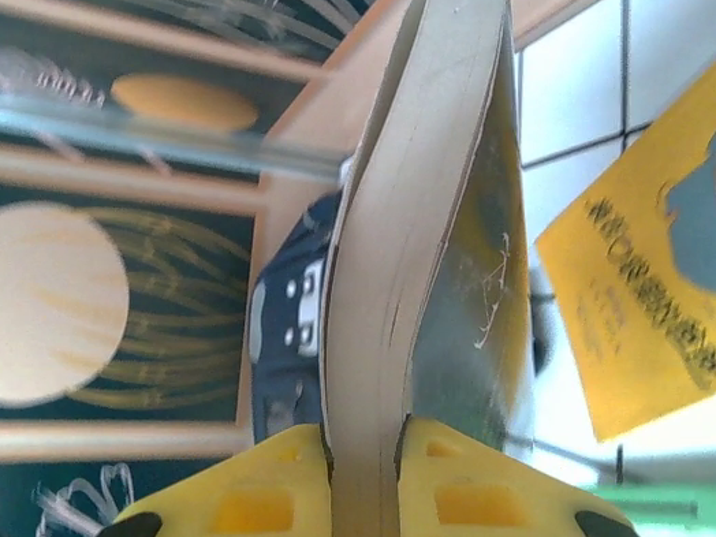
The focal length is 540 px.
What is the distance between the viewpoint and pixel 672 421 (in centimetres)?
28.2

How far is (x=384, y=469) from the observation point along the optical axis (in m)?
0.080

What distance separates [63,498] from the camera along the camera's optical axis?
0.691m

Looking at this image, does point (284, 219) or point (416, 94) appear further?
point (284, 219)

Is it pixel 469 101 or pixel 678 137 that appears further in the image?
pixel 678 137

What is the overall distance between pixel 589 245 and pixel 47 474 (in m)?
0.703

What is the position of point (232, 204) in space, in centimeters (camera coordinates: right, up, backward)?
(-18.6, 9.5, -79.8)

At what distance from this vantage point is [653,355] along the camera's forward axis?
10.86 inches

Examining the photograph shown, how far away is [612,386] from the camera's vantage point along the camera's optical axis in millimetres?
294

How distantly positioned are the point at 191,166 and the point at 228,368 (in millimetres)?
298

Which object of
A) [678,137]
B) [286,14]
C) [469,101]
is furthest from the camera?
[286,14]

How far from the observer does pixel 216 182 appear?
790 millimetres

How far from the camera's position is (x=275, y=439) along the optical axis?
0.083 metres

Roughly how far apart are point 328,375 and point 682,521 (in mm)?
256

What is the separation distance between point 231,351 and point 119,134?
341mm

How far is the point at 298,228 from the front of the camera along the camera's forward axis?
704mm

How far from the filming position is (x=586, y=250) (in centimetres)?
32.7

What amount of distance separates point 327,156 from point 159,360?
38.5 cm

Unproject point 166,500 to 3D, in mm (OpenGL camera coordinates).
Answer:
(-24, -28, -66)

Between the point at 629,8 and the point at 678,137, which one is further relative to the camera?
the point at 629,8

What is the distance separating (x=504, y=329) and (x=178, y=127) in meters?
0.689

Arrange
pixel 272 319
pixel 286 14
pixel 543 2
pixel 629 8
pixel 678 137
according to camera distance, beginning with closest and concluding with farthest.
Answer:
1. pixel 678 137
2. pixel 629 8
3. pixel 543 2
4. pixel 286 14
5. pixel 272 319

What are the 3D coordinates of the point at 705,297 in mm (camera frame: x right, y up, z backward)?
(165, -14, -255)
